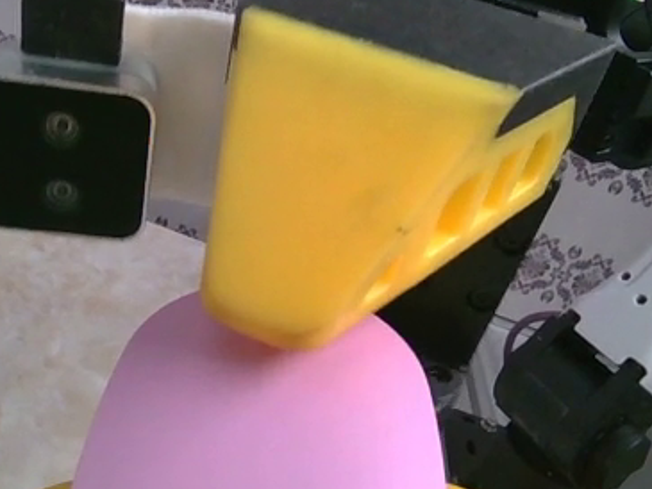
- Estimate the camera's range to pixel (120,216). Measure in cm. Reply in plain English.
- The range from the camera to pixel (120,216) is 17 centimeters.
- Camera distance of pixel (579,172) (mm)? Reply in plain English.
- Along the camera's viewing axis, pixel (579,172) is 720 millimeters out.
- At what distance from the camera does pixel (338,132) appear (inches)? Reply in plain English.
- In this image, the depth of pixel (338,132) is roughly 3 inches.
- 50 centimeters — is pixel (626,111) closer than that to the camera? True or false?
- True
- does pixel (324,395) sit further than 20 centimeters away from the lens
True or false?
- False
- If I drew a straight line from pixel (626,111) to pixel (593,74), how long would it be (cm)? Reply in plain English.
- The segment joining pixel (626,111) and pixel (593,74) has a length of 14 centimeters.
